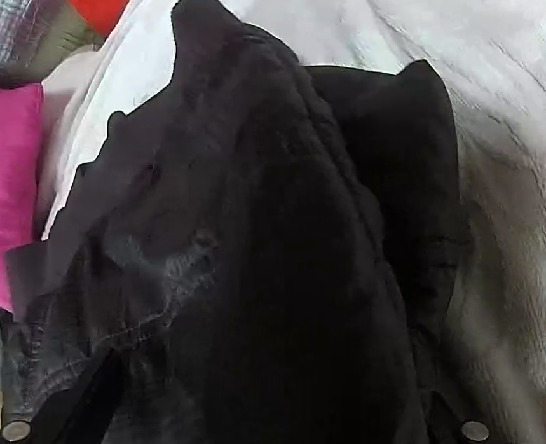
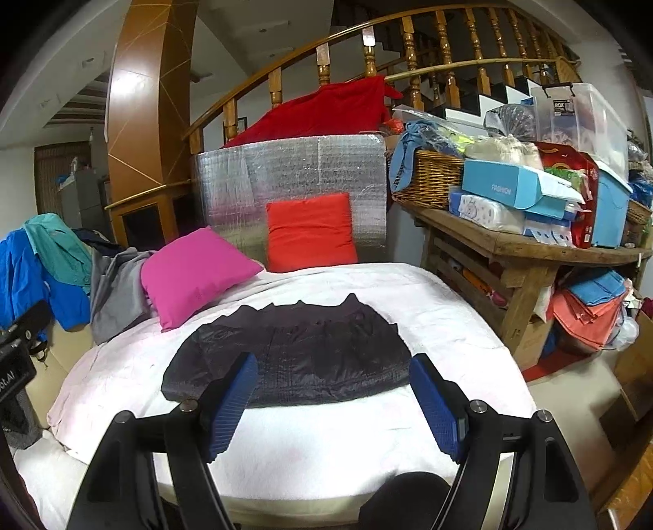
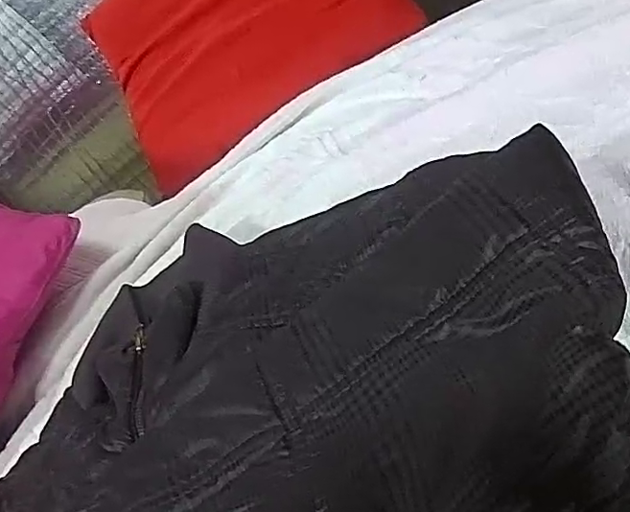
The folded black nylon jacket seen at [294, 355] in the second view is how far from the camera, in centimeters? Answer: 47.9
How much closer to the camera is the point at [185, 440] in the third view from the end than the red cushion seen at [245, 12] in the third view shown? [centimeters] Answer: 64.5
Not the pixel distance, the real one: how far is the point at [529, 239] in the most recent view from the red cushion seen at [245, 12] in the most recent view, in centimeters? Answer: 63.3
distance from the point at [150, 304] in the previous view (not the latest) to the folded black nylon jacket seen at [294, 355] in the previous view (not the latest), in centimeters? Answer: 74.3
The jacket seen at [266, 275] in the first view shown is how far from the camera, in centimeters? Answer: 9.1
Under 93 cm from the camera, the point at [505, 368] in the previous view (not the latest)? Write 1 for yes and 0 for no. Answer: 1
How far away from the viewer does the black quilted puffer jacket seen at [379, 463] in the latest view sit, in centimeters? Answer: 20.6
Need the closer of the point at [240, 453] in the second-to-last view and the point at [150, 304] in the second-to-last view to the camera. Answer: point at [240, 453] in the second-to-last view
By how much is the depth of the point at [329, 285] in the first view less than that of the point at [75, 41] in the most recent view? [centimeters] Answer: 82.0
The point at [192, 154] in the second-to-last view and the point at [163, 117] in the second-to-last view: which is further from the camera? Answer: point at [192, 154] in the second-to-last view
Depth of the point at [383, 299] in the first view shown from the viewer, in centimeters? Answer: 8.3
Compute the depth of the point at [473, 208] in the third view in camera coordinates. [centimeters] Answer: 25.0
